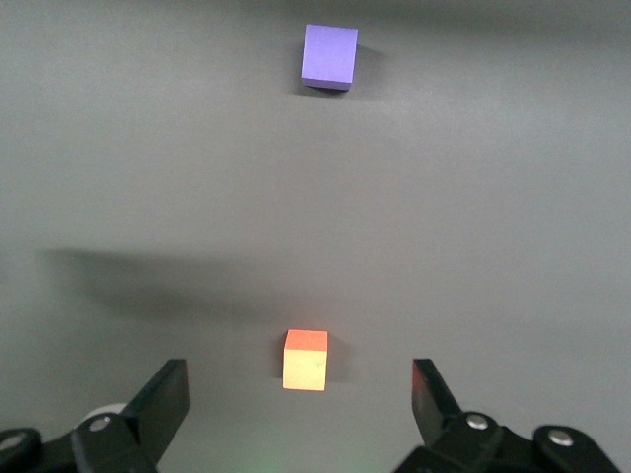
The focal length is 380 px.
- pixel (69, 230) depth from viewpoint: 0.561 meters
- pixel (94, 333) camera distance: 0.595 meters
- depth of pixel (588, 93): 0.503 meters
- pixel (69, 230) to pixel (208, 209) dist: 0.214 meters
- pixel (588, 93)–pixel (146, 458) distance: 0.626 meters
